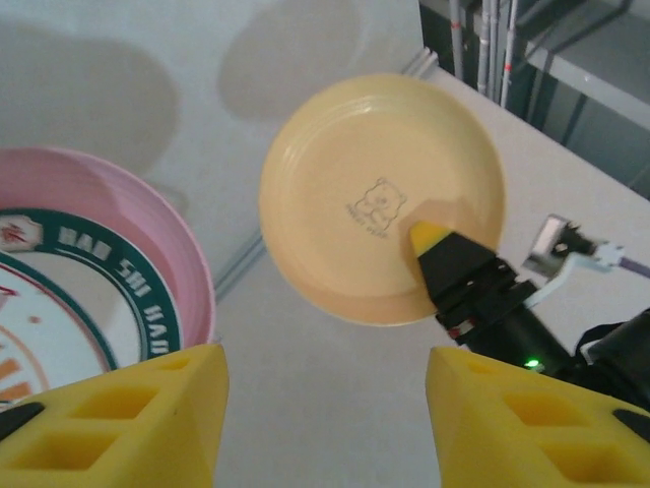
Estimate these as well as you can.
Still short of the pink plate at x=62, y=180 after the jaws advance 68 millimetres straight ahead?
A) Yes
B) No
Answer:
A
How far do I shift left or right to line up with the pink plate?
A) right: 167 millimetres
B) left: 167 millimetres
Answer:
B
